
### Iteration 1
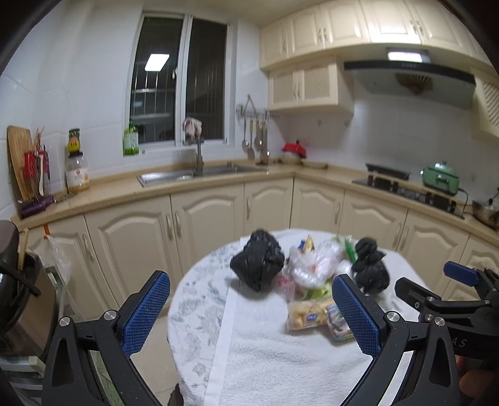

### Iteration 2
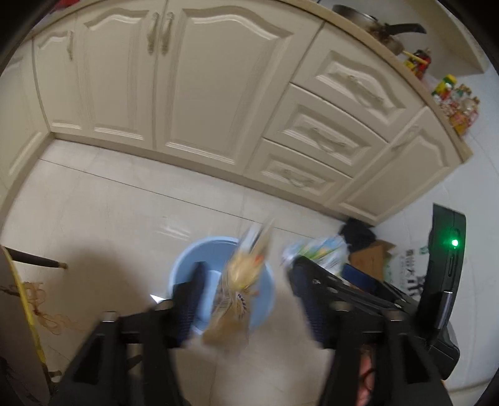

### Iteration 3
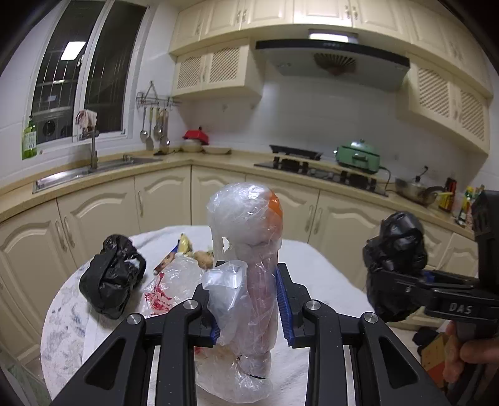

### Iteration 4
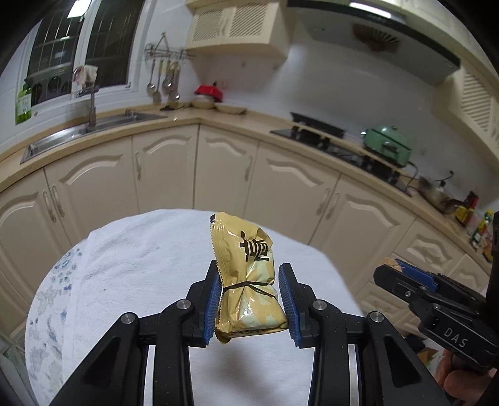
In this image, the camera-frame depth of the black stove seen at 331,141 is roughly 34.7 inches.
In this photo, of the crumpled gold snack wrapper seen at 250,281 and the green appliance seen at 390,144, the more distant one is the green appliance.
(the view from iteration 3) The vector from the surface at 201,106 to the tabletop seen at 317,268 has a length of 76.8 inches.
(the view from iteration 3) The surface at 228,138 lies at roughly 70.2 inches from the camera.
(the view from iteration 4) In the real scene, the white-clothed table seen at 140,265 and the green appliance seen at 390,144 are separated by 37.6 inches, point to point.
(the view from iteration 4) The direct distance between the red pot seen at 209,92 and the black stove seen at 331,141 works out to 41.5 inches.
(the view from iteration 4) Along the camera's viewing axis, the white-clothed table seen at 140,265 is 10.1 inches out.
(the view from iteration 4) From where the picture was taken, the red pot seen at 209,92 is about 53.7 inches away.
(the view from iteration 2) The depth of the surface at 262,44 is 12.4 inches.
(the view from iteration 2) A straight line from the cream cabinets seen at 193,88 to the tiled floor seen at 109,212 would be 18.6 inches long.
